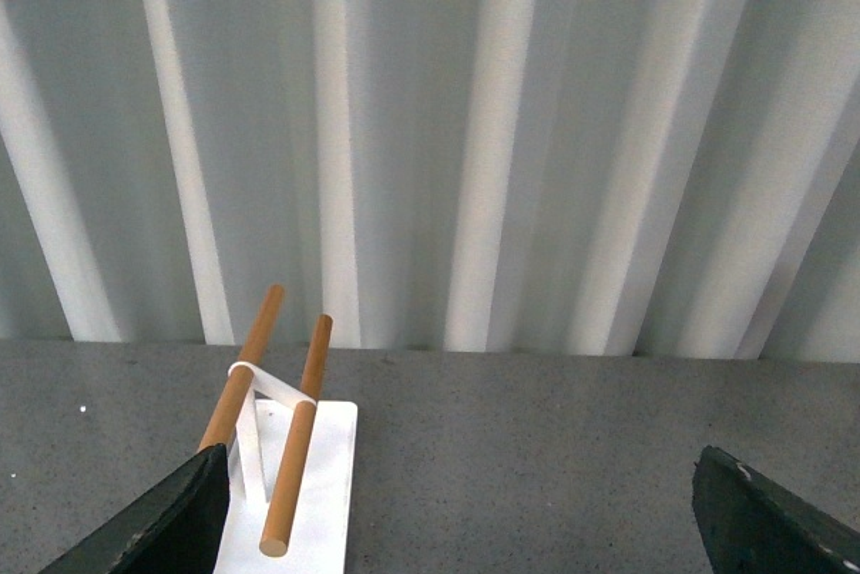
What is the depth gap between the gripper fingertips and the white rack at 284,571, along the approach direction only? ~7.8 inches.
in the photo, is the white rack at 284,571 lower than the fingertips Yes.
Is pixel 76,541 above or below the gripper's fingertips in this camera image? Below.
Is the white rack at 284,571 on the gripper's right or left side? Left.
